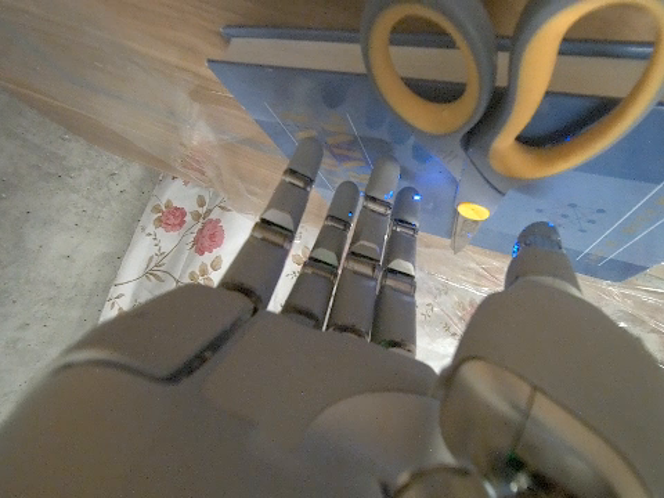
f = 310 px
If you measured straight from point (x=137, y=204) to point (x=625, y=266) with a ruler, what would you get? In cm, please.
Answer:
83.8 cm.
Estimate the camera's range to point (x=500, y=137). In cm, please.
Answer:
10.0 cm.
what is distance of point (x=137, y=204) to the camera
In cm, please.
Answer:
74.5 cm.
How far is point (x=576, y=227) from me, looking through this camera? In cm, please.
Answer:
15.6 cm.
Which is the closer of the two, point (x=79, y=155) or point (x=625, y=266)?
Answer:
Point (x=625, y=266).
For the log: distance between point (x=79, y=155) and point (x=13, y=323)? In cm, please.
Answer:
28.3 cm.
